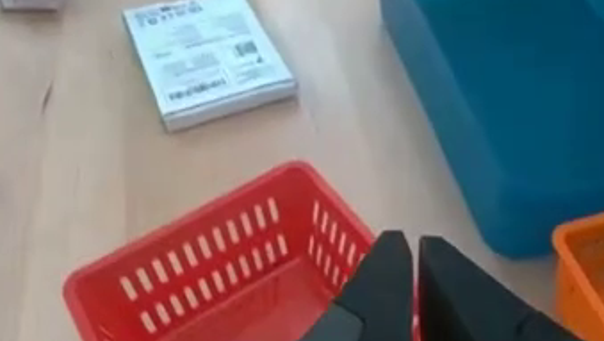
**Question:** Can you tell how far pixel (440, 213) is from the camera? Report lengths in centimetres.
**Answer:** Pixel (440, 213) sits about 31.4 cm away.

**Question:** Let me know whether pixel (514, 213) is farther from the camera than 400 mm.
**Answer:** No.

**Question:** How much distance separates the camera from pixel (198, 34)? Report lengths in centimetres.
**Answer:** 40.1 cm or so.

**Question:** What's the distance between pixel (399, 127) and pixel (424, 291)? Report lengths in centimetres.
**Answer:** They're about 27.6 cm apart.

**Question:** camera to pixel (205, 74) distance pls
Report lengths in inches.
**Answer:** Estimated at 14.7 in.

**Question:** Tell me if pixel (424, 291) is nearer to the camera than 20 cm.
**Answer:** Yes.

